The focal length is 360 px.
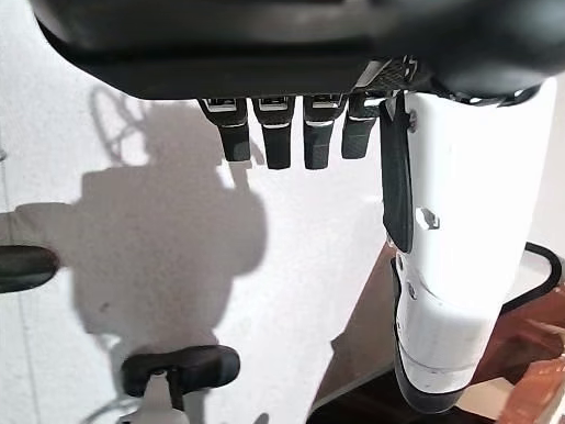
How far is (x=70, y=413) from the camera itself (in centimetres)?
57.9

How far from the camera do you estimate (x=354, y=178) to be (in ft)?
2.166

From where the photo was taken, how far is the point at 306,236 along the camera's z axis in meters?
0.641

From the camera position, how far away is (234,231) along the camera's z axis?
609 mm

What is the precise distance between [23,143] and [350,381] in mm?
673

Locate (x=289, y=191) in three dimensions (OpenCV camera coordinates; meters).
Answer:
(0.012, -0.037, 0.629)

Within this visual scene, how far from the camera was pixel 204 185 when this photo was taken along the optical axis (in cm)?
59.3

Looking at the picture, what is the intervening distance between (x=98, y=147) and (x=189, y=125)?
13.9 cm

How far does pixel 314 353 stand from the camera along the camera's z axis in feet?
2.156

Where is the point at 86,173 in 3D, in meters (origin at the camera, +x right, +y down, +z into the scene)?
(-0.298, -0.060, 0.552)

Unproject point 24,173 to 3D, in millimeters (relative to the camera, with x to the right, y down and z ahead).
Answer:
(-377, -58, 534)

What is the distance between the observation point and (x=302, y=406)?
26.00 inches

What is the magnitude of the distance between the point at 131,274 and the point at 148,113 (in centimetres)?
25.4

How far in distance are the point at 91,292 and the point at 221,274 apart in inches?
7.69

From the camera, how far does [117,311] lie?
0.578m

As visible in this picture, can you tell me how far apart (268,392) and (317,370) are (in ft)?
0.309

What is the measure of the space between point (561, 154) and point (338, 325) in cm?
65.0

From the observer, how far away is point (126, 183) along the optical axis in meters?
0.566
